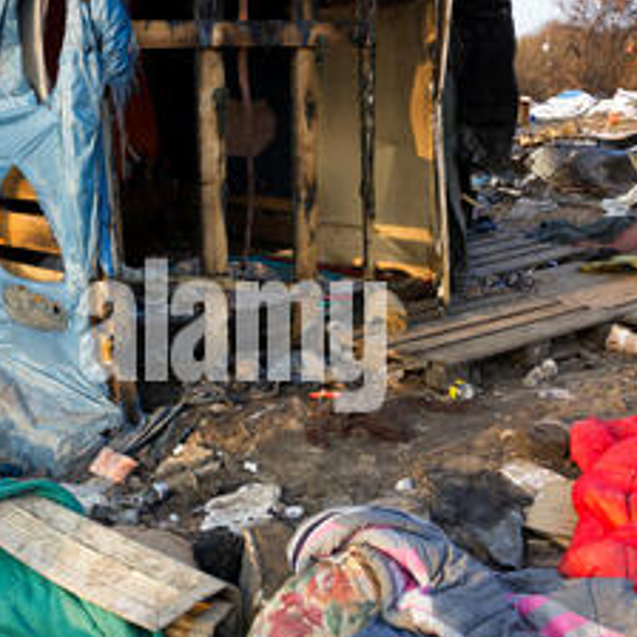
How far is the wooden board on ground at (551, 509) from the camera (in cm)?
377.1
